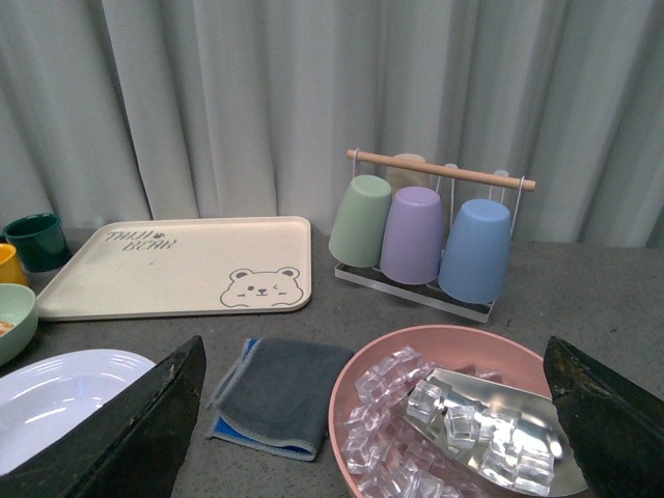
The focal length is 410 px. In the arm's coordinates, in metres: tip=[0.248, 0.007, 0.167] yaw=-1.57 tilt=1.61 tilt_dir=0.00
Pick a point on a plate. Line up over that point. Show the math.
Plate: at (42, 406)
Where the gripper would land: below the picture
Offset right in the picture ≈ -0.307 m
Offset up in the picture ≈ 0.212 m
Picture right, in the arm's axes = (cos(yaw), sin(yaw)) = (cos(-1.57), sin(-1.57)) = (0.001, -1.000)
Picture up, in the arm's axes = (-sin(yaw), cos(yaw)) = (1.000, 0.001)
Move = offset right * picture right + offset up * picture up = -0.307 * (0.001, -1.000) + 0.212 * (1.000, 0.001) = (0.212, 0.307) m
Target = tip + move = (0.248, 0.007) + (0.212, 0.307) = (0.460, 0.314) m
Length of the move = sqrt(0.212^2 + 0.307^2) = 0.373 m
Lined up to begin with (within 0.02 m)? 0.373 >= 0.02, so no
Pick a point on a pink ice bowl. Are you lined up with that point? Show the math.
Pink ice bowl: at (356, 386)
Where the gripper would land: below the picture
Offset right in the picture ≈ 0.006 m
Offset up in the picture ≈ 0.190 m
Picture right, in the arm's axes = (cos(yaw), sin(yaw)) = (cos(-1.57), sin(-1.57)) = (0.001, -1.000)
Picture up, in the arm's axes = (-sin(yaw), cos(yaw)) = (1.000, 0.001)
Move = offset right * picture right + offset up * picture up = 0.006 * (0.001, -1.000) + 0.190 * (1.000, 0.001) = (0.190, -0.006) m
Target = tip + move = (0.248, 0.007) + (0.190, -0.006) = (0.438, 0.001) m
Length of the move = sqrt(0.190^2 + (-0.006)^2) = 0.190 m
Lined up (within 0.02 m)? 0.190 >= 0.02, so no
